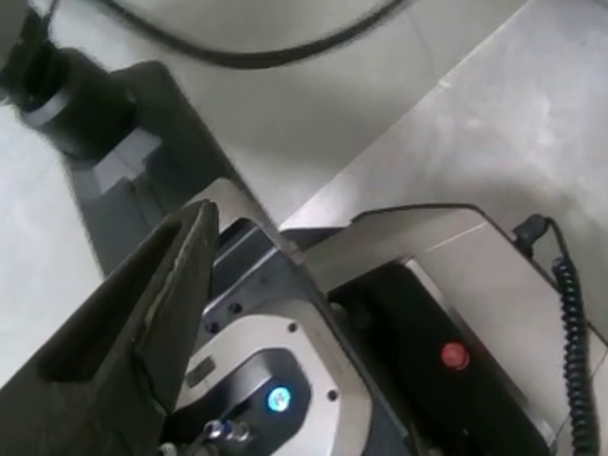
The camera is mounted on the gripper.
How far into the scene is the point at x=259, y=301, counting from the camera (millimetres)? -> 403 mm
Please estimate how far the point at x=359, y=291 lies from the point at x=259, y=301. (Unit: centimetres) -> 24 cm
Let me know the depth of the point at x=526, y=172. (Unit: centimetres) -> 80 cm
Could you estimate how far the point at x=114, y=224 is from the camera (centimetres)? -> 49 cm
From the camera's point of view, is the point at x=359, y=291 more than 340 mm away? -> yep
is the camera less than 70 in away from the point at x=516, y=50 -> yep
